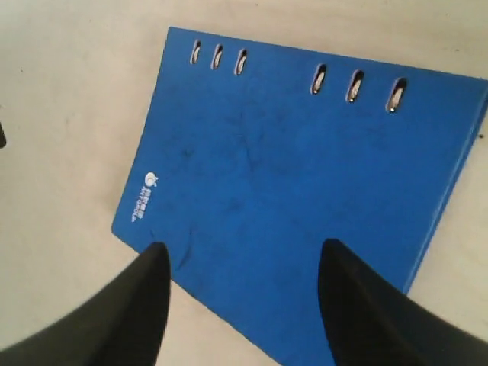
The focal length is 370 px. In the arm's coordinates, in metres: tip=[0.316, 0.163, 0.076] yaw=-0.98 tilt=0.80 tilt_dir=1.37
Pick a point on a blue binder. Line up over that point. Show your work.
Blue binder: pixel (277, 149)
Spot straight below the gripper: (327, 258)
Error right in the image ≈ -0.025 m
Error up in the image ≈ 0.056 m
Image right, in the arm's axes = (cos(yaw), sin(yaw)) = (cos(-0.98), sin(-0.98)) = (0.557, -0.830)
Image up, in the arm's axes = (-sin(yaw), cos(yaw)) = (0.830, 0.557)
Move = error right × image right + error up × image up = -0.025 × (0.557, -0.830) + 0.056 × (0.830, 0.557) = (0.033, 0.052) m
Goal = tip + move = (0.316, 0.163) + (0.033, 0.052) = (0.349, 0.215) m
Distance to move = √(0.033² + 0.052²) = 0.062 m
Lined up already (within 0.02 m)? 0.062 ≥ 0.02, so no
